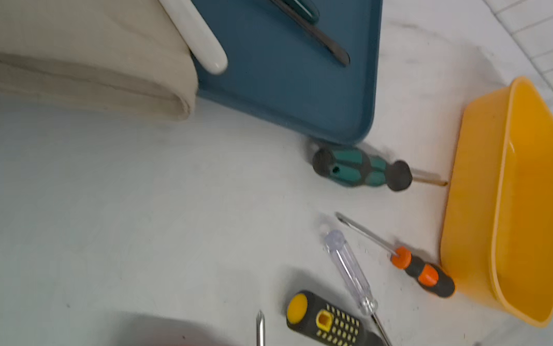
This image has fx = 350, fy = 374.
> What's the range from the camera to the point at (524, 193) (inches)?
~16.7 in.
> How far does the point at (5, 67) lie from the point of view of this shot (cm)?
~16.6 cm.
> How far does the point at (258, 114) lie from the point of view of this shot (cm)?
~24.2 cm.
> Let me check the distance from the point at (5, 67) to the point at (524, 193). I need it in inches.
~20.4 in.
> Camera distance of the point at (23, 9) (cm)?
~16.9 cm.
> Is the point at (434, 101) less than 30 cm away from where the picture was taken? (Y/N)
N.
